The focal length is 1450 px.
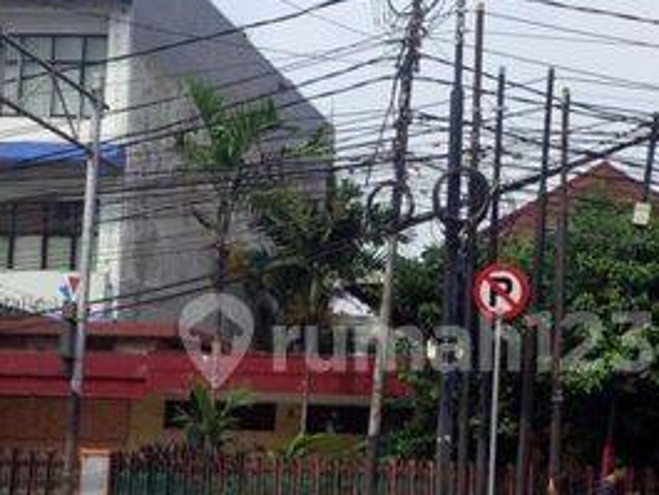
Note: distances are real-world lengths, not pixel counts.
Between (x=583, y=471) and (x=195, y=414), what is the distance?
679cm

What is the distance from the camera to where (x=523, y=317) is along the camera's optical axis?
53.0 feet

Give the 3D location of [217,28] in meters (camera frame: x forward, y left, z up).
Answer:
(34.30, 2.58, 5.06)

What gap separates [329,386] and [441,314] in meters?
6.20

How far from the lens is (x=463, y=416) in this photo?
54.9 ft

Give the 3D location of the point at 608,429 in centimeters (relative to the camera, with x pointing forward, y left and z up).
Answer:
(1673, -326, -212)

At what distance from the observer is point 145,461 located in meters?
18.5

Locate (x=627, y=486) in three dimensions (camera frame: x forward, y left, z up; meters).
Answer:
(16.62, -3.48, -2.78)

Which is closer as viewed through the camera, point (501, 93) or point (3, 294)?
point (501, 93)

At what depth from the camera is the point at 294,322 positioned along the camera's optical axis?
27.7 m

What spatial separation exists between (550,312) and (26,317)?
11.8 meters

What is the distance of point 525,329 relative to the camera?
1639 cm

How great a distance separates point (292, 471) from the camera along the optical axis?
710 inches

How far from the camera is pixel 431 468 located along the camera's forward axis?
1754 centimetres

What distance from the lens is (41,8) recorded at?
29712mm

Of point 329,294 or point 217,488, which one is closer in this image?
point 217,488

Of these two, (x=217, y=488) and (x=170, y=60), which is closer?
(x=217, y=488)

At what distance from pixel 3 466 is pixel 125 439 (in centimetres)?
752

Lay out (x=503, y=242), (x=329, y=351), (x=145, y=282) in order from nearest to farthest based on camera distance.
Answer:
(x=503, y=242), (x=329, y=351), (x=145, y=282)

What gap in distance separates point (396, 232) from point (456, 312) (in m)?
1.33

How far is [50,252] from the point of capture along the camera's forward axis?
29704mm

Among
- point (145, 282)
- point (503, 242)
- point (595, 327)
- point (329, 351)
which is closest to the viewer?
point (595, 327)

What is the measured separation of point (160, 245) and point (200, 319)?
119 inches
